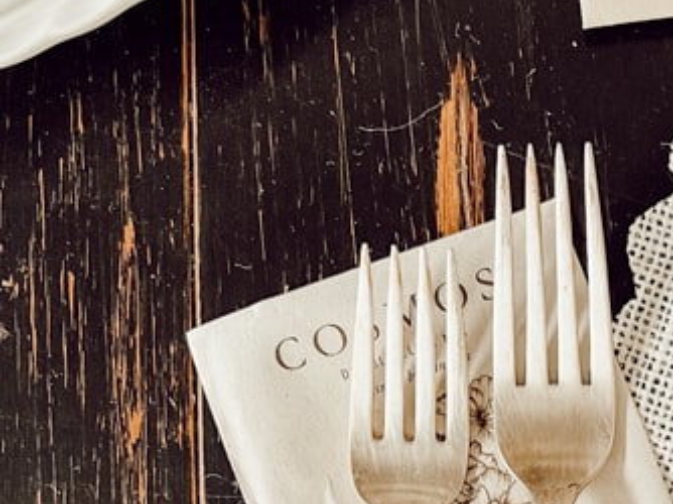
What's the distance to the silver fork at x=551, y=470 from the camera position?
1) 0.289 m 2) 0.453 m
2

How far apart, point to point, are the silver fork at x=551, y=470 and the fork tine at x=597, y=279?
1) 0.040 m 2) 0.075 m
1

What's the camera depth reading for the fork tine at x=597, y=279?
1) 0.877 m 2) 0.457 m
2

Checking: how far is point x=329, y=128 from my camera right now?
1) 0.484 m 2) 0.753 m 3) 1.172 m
1

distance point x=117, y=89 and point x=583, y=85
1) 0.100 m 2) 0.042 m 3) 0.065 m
1

